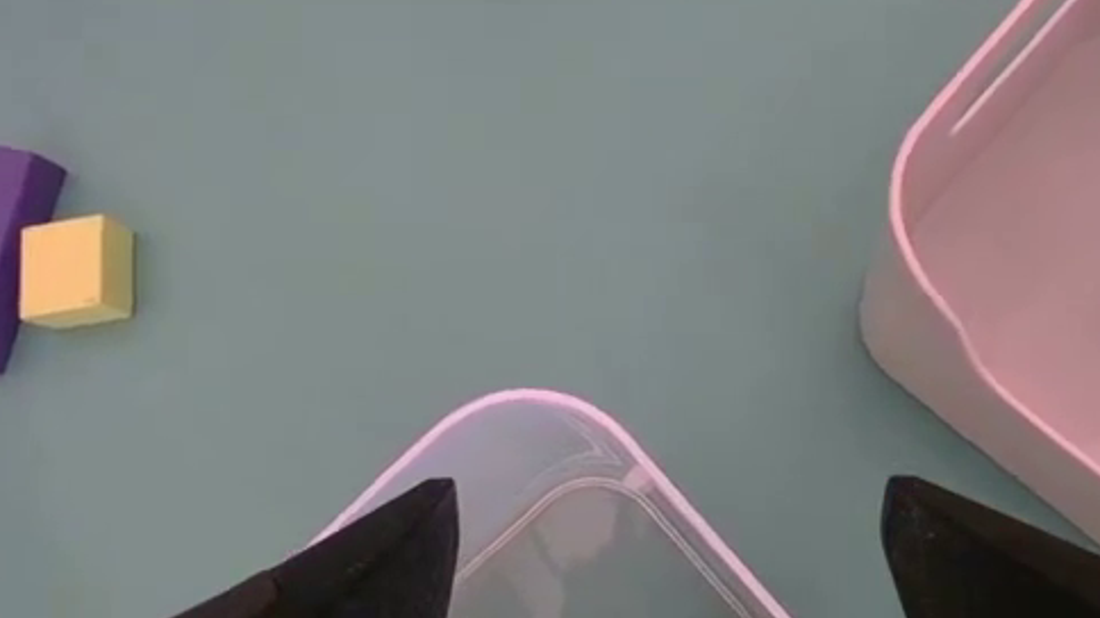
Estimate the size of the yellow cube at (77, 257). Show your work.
Actual size ~ 3.5 cm
Edge pixels: (77, 219), (77, 326)
Apparent size = 326 - 219 = 107 px
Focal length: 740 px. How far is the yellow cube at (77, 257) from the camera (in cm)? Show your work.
Distance = focal length * actual size / apparent size = 740 * 3.5 / 107 = 24.2 cm
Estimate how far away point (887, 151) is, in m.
0.215
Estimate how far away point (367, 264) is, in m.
0.236
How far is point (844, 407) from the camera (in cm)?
20.5
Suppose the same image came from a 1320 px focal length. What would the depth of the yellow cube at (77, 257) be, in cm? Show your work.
Distance = focal length * actual size / apparent size = 1320 * 3.5 / 107 = 43.2 cm
